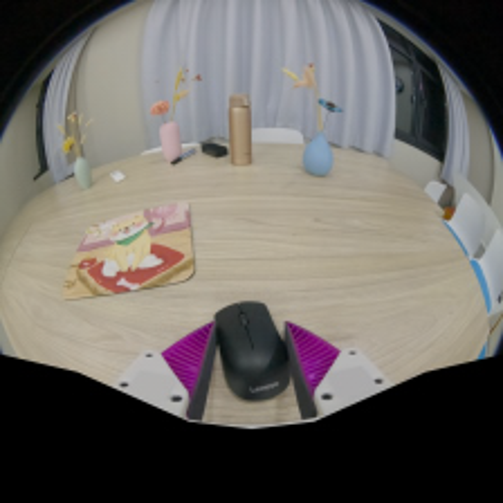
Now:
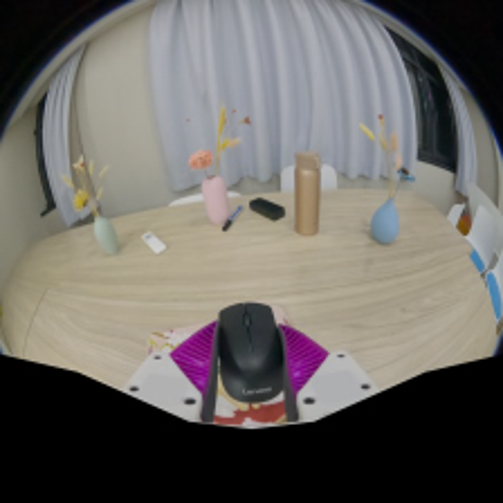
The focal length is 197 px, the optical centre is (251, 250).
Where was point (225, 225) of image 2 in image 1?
[174, 160]
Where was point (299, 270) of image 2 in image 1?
[218, 184]
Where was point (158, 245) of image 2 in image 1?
[120, 177]
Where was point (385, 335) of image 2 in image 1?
[284, 233]
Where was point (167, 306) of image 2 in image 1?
[109, 209]
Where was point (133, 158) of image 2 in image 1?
[119, 120]
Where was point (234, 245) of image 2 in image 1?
[175, 172]
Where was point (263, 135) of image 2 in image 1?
hidden
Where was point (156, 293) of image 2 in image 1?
[106, 203]
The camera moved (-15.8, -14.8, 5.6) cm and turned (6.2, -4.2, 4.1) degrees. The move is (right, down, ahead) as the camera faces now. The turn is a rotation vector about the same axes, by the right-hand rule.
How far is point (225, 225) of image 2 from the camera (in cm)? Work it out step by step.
Match in image 1: (174, 160)
Lens distortion: too large to triangulate
Depth by eye ≈ 56.6 cm
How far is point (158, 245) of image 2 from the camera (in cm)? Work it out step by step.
Match in image 1: (120, 177)
Lens distortion: too large to triangulate
Depth by eye ≈ 52.6 cm
